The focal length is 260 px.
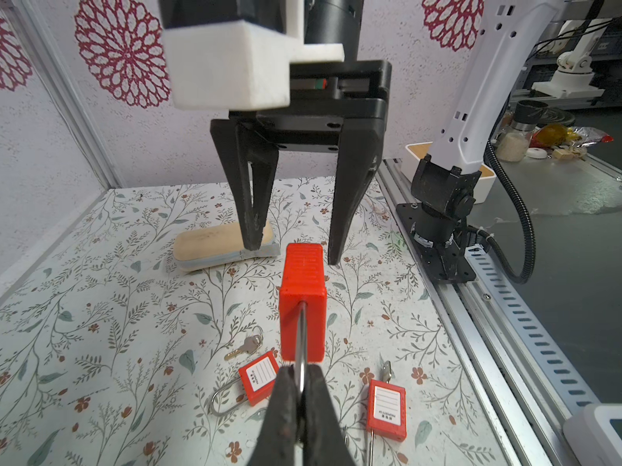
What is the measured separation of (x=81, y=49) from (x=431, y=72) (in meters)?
0.796

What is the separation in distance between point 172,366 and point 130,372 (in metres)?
0.054

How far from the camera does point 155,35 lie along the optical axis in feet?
1.788

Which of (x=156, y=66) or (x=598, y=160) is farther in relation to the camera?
(x=598, y=160)

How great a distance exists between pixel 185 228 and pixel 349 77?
1.668 ft

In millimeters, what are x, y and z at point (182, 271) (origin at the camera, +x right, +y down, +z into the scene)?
(-233, 64, 460)

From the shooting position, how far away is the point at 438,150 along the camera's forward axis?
1.289ft

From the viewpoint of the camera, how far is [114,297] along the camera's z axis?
422 millimetres

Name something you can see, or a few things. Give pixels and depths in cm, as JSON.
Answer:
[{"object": "wooden block", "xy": [222, 246], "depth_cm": 44.7}, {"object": "red padlock", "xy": [302, 298], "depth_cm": 11.0}]

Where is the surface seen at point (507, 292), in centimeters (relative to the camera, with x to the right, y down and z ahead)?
(29.9, 8.5, 41.7)

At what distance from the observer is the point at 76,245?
51.7 centimetres

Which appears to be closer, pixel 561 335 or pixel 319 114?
pixel 319 114

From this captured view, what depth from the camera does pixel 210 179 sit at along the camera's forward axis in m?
0.745

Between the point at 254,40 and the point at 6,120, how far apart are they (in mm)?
716

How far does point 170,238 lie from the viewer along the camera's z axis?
527 mm

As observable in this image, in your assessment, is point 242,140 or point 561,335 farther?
point 561,335

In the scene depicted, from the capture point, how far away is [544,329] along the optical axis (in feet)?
1.223

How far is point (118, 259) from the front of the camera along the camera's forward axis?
48.5cm
